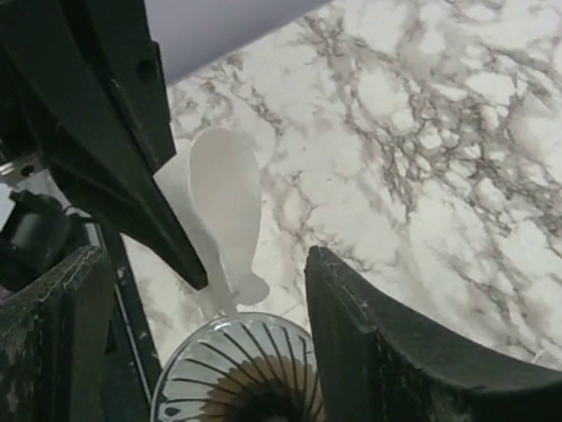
1. Find the distance between point [385, 418] and the camera. Round it.
8cm
2. Tell me the distance between point [78, 87] and point [205, 282]. Round it.
8cm
3. What is the depth value of point [325, 272]? Round it.
12cm
